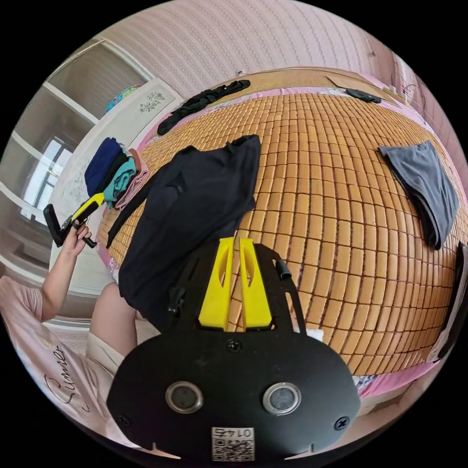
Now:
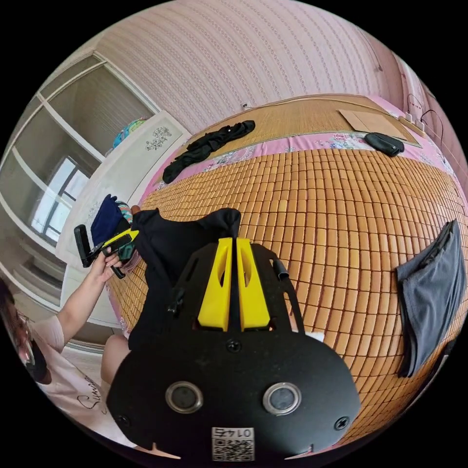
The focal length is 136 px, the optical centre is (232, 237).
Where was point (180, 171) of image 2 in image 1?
[176, 122]
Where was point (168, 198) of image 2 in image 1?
[165, 143]
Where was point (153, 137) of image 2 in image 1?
[146, 100]
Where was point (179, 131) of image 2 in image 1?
[172, 96]
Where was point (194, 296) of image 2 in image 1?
on the gripper
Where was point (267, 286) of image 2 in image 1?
on the gripper
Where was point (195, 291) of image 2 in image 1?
on the gripper
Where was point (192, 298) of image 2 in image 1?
on the gripper
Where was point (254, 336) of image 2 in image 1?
on the gripper
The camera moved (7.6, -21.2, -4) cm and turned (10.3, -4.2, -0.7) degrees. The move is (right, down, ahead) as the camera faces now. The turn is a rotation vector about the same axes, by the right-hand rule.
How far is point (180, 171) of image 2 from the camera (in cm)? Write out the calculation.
Same point in image 1: (176, 122)
Lens distortion: too large to triangulate
Depth by eye ≈ 107.9 cm
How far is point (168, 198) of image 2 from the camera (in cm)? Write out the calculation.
Same point in image 1: (165, 143)
Lens distortion: too large to triangulate
Depth by eye ≈ 90.6 cm
